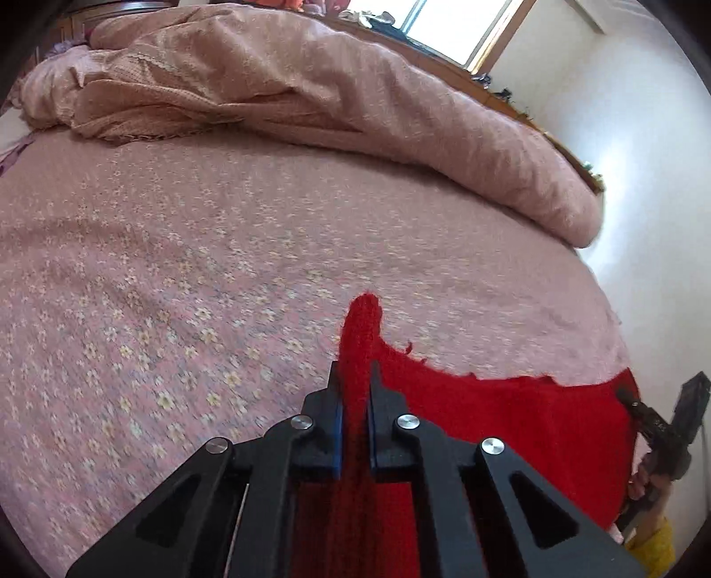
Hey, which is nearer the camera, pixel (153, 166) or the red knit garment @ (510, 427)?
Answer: red knit garment @ (510, 427)
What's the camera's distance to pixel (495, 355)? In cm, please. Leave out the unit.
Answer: 25.6
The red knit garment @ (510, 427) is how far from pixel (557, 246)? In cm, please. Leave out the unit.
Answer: 61.1
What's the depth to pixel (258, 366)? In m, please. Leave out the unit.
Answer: 0.166
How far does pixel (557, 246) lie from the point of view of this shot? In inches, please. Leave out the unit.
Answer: 22.1
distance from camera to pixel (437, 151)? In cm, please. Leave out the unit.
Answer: 37.1
